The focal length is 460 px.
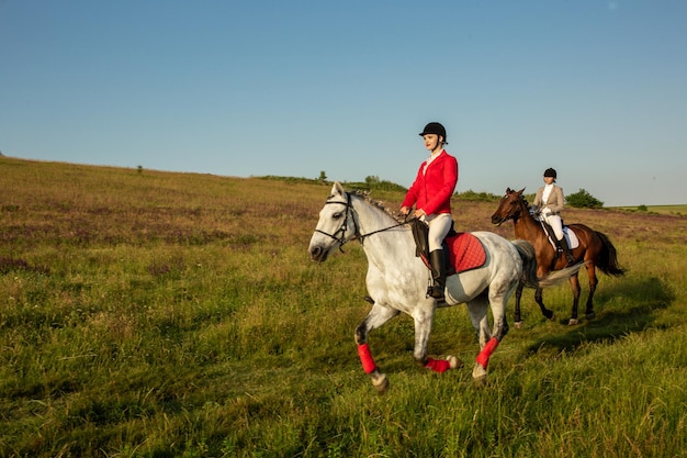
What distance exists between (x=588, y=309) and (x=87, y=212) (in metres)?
22.0

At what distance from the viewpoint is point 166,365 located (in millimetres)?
6297

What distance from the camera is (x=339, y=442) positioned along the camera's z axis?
391cm

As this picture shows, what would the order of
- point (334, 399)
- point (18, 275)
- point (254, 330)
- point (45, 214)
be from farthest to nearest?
1. point (45, 214)
2. point (18, 275)
3. point (254, 330)
4. point (334, 399)

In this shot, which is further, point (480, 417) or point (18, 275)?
point (18, 275)

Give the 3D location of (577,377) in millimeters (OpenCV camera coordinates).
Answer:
(2713, 1716, 5273)

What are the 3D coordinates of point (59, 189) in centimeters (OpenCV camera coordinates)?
(-1967, -274, 3158)

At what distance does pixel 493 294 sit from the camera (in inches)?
243

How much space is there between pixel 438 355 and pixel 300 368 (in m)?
2.38

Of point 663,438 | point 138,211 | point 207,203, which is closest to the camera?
point 663,438

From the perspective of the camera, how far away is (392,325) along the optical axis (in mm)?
8680

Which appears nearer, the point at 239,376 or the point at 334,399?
the point at 334,399

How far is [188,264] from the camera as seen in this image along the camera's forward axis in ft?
41.0

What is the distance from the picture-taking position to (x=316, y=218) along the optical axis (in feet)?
93.2

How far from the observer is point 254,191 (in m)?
46.3

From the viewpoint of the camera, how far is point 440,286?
546cm

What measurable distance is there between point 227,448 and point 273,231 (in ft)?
57.0

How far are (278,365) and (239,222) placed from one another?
665 inches

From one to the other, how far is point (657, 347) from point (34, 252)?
1427 centimetres

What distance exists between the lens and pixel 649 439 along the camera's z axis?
366 centimetres

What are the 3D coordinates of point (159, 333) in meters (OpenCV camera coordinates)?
(-2.97, 1.68, 7.36)

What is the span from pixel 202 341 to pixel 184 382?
155 centimetres

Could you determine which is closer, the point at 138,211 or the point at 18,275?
the point at 18,275
